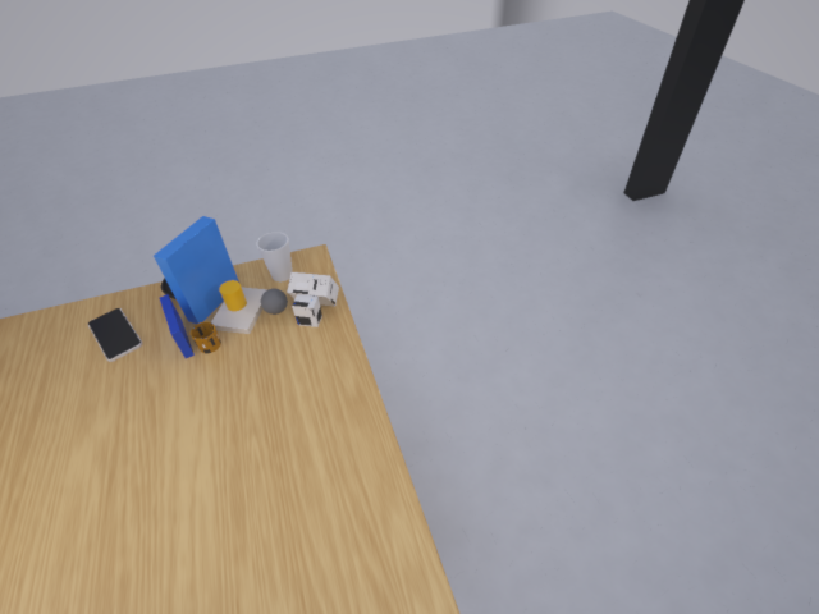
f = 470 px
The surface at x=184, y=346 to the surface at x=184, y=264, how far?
163 mm.
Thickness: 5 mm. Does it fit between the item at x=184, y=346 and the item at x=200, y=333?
Yes.
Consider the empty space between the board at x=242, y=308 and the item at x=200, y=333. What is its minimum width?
18 mm.
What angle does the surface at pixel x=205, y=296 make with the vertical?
0°.
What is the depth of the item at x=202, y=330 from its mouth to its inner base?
42 mm.
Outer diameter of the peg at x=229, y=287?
44 mm.
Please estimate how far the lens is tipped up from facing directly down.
44°.
